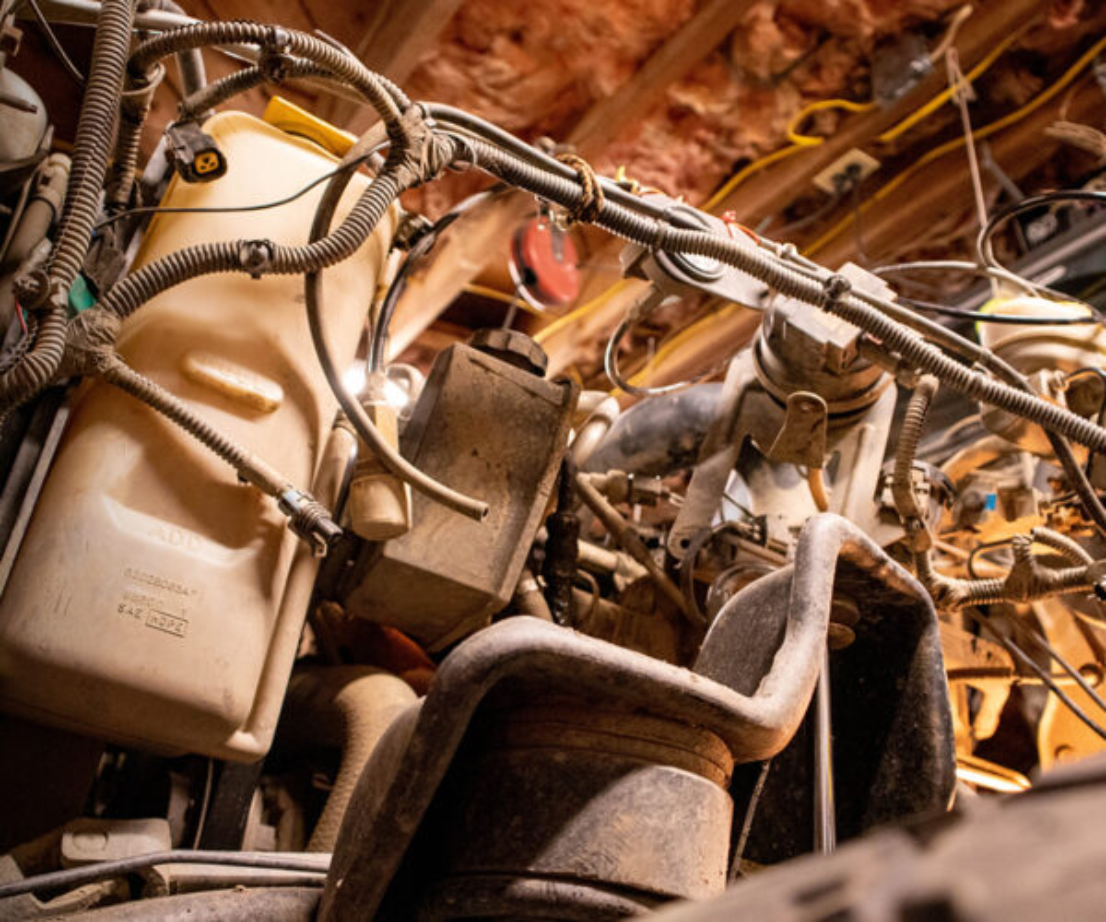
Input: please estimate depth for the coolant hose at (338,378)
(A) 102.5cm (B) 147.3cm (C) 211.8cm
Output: A
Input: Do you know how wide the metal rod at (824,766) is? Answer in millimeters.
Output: 10mm
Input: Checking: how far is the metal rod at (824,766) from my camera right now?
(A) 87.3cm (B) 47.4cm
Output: A
